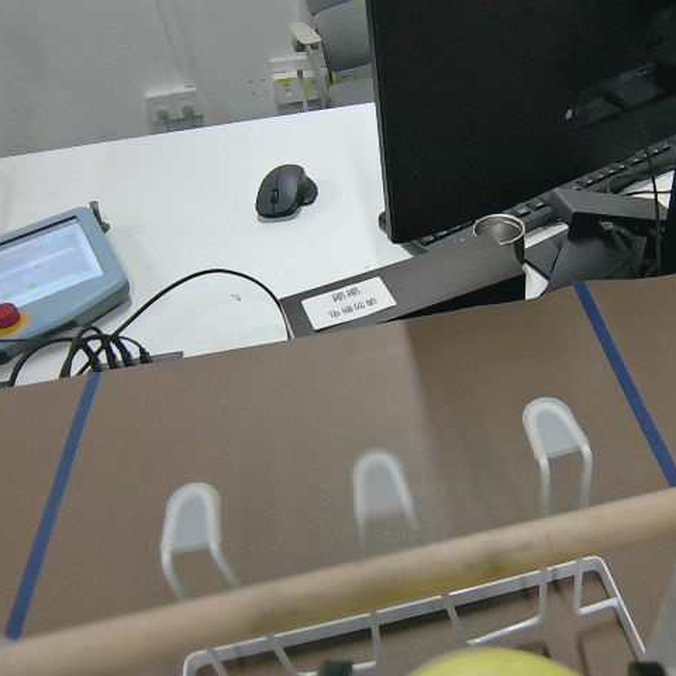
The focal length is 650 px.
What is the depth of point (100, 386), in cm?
50.7
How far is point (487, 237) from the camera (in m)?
0.673
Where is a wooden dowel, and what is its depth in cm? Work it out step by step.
Pixel: (306, 599)
Opposite edges: (352, 563), (363, 611)
Span in pixels = sqrt((363 - 352)^2 + (611 - 563)^2) = 49 px
Actual span: about 1.4 cm
Depth = focal length * actual span / span in pixels = 650 * 1.4 / 49 = 18.6 cm
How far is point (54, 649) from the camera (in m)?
0.182
